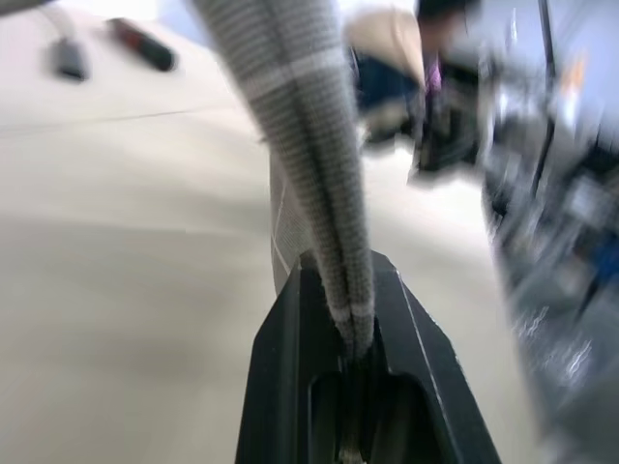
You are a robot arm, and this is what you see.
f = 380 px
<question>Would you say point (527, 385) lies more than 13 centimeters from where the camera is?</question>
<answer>yes</answer>
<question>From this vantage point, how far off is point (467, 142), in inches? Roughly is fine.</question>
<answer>11 inches</answer>
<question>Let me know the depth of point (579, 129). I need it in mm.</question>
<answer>285 millimeters</answer>
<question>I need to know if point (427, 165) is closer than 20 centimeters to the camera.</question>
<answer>no</answer>
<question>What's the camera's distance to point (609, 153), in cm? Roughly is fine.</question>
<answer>29 centimeters</answer>
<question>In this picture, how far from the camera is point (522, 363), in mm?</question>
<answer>277 millimeters</answer>
